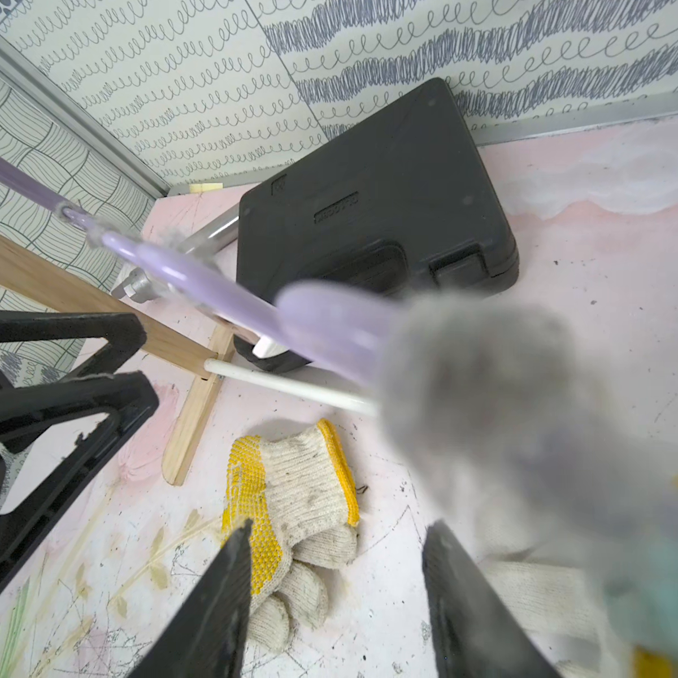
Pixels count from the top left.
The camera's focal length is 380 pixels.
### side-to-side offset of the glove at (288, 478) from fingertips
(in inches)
Left by 1.4 inches

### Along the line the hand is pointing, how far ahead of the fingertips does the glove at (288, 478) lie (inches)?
6.0 inches

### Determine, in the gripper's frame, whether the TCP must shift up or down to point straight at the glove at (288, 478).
Down

